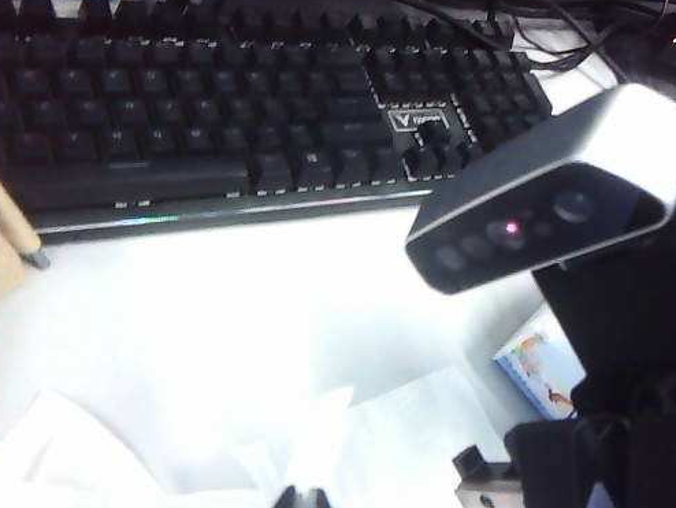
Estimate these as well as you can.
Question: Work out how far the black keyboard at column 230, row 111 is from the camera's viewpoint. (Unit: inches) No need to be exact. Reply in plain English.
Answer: It's roughly 13 inches from the lens.

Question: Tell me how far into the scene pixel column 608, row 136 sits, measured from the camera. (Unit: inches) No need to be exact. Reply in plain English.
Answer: 5 inches.

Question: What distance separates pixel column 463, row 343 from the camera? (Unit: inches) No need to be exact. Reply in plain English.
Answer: It's roughly 14 inches from the lens.

